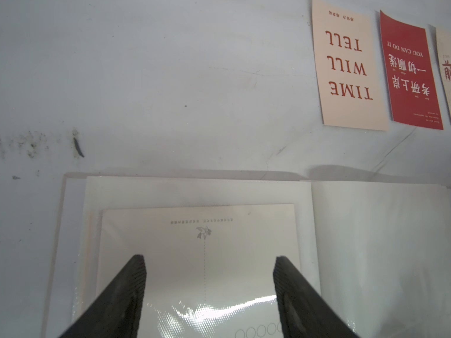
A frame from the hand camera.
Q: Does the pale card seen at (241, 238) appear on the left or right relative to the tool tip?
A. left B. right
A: B. right
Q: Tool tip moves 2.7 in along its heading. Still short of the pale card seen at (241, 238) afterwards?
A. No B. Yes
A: A. No
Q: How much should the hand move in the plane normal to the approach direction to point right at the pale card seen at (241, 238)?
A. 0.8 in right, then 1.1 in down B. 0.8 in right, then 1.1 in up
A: A. 0.8 in right, then 1.1 in down
